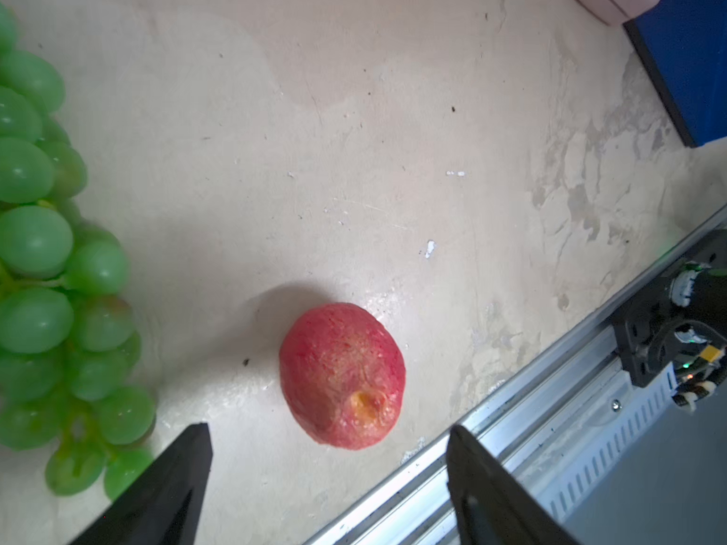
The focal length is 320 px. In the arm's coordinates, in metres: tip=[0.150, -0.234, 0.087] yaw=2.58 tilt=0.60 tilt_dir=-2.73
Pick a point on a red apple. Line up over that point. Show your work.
Red apple: pixel (341, 358)
Where the gripper would land: (287, 395)
Error right in the picture ≈ 0.018 m
Error up in the picture ≈ 0.016 m
Picture right, in the arm's axes = (cos(yaw), sin(yaw)) = (cos(2.58), sin(2.58)) = (-0.846, 0.533)
Picture up, in the arm's axes = (-sin(yaw), cos(yaw)) = (-0.533, -0.846)
Move = error right · picture right + error up · picture up = 0.018 · (-0.846, 0.533) + 0.016 · (-0.533, -0.846) = (-0.024, -0.004) m
New position = tip + move = (0.150, -0.234) + (-0.024, -0.004) = (0.126, -0.238) m
Length of the move = √((-0.024)² + (-0.004)²) = 0.024 m
Lined up to begin with (within 0.02 m)? 0.024 ≥ 0.02, so no
